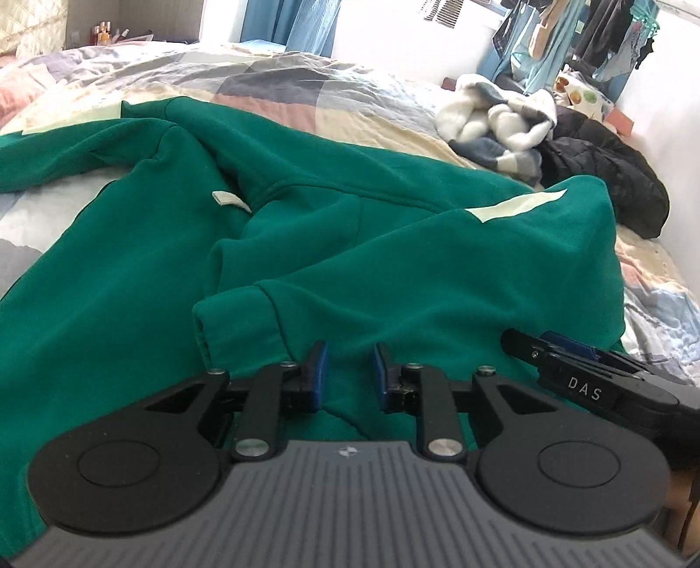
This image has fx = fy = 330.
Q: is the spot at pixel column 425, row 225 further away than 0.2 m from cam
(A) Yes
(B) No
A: (A) Yes
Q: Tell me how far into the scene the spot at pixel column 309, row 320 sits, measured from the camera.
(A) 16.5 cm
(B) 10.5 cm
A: (A) 16.5 cm
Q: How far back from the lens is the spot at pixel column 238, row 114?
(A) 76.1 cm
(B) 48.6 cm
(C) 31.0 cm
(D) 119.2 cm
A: (C) 31.0 cm
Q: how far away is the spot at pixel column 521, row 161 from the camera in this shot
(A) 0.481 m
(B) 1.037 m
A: (A) 0.481 m
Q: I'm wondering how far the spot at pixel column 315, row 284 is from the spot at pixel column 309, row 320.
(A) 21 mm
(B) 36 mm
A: (B) 36 mm
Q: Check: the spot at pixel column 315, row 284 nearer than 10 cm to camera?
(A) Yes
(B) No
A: (B) No
